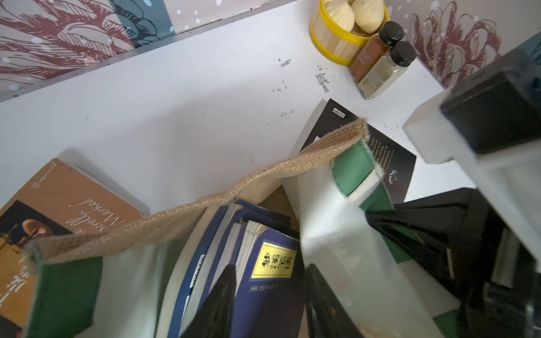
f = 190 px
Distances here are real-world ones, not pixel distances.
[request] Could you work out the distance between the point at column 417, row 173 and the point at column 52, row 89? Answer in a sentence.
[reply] From the point at column 417, row 173 to the point at column 52, row 89 it is 698mm.
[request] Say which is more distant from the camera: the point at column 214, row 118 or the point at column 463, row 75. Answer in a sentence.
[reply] Between the point at column 214, row 118 and the point at column 463, row 75, the greater distance from the camera belongs to the point at column 463, row 75.
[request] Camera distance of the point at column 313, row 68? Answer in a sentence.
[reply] Looking through the camera, the point at column 313, row 68 is about 431mm away.
